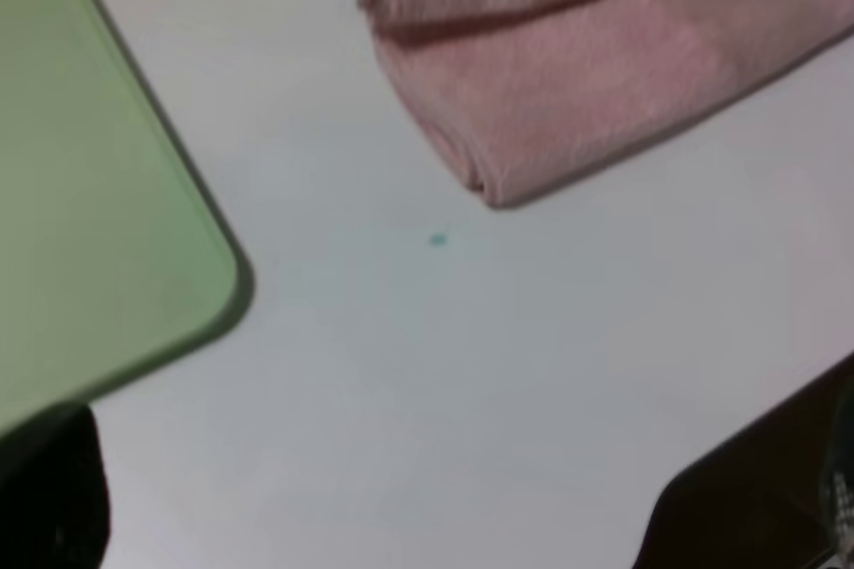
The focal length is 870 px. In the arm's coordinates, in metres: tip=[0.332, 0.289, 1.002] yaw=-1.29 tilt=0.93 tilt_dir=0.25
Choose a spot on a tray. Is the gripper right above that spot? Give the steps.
Tray: pixel (65, 181)
Where the gripper would land: below the picture
Gap right in the picture ≈ -0.183 m
Gap up in the picture ≈ 0.224 m
Picture right, in the arm's axes = (cos(yaw), sin(yaw)) = (cos(-1.29), sin(-1.29)) = (0.277, -0.961)
Picture up, in the arm's axes = (-sin(yaw), cos(yaw)) = (0.961, 0.277)
Move = gap right * picture right + gap up * picture up = -0.183 * (0.277, -0.961) + 0.224 * (0.961, 0.277) = (0.165, 0.238) m
Goal = tip + move = (0.332, 0.289) + (0.165, 0.238) = (0.497, 0.527) m
Length of the move = sqrt(0.165^2 + 0.238^2) = 0.290 m
Lined up (within 0.02 m)? 0.290 >= 0.02, so no
